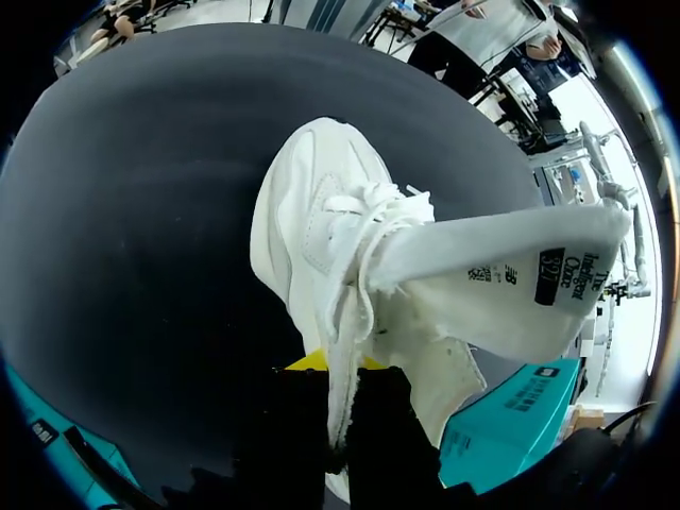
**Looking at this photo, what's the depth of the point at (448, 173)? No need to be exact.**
0.29 m

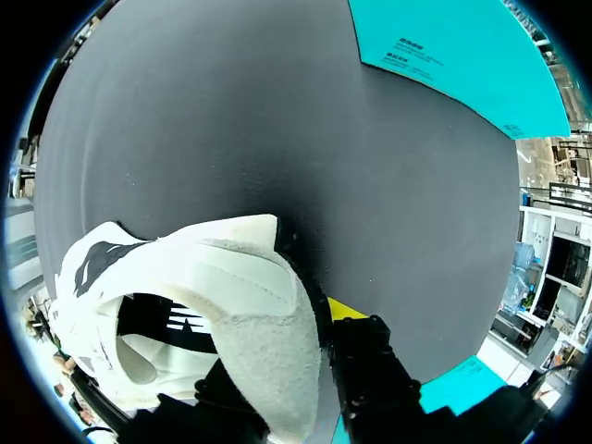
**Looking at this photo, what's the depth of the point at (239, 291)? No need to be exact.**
0.06 m

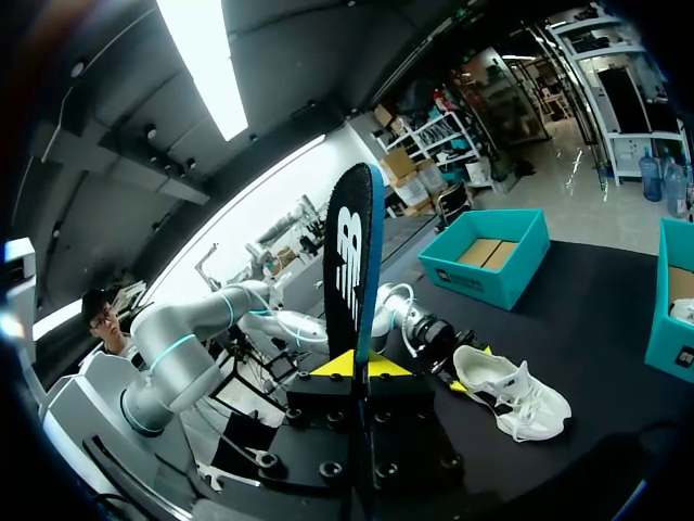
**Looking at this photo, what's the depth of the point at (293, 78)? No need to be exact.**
2.66 m

